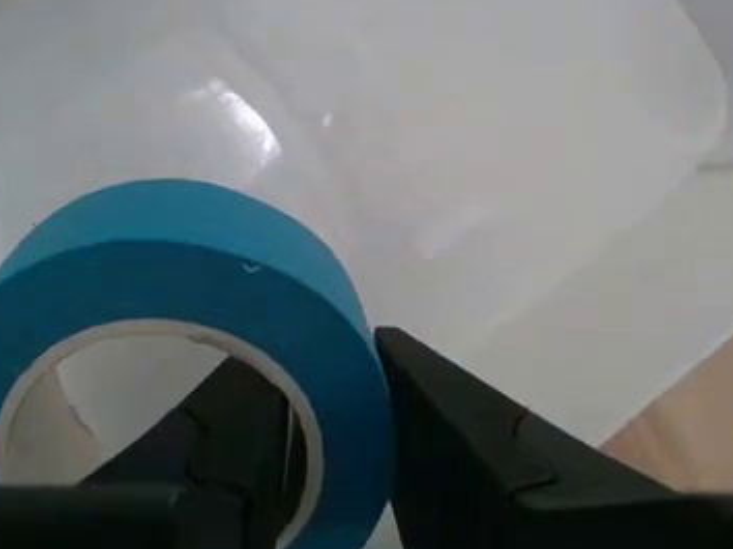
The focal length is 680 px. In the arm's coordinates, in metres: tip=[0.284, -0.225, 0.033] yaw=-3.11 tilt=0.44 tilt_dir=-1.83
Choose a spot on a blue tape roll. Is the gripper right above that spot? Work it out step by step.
Blue tape roll: pixel (164, 247)
Where the gripper would land: (289, 329)
Gap right in the image ≈ -0.027 m
Gap up in the image ≈ 0.015 m
Image right, in the arm's axes = (cos(yaw), sin(yaw)) = (cos(-3.11), sin(-3.11)) = (-1.000, -0.032)
Image up, in the arm's axes = (-sin(yaw), cos(yaw)) = (0.032, -1.000)
Move = gap right × image right + gap up × image up = -0.027 × (-1.000, -0.032) + 0.015 × (0.032, -1.000) = (0.027, -0.014) m
New position = tip + move = (0.284, -0.225) + (0.027, -0.014) = (0.311, -0.239) m
Distance to move = √(0.027² + (-0.014)²) = 0.030 m
Lined up (within 0.02 m)? 0.030 ≥ 0.02, so no
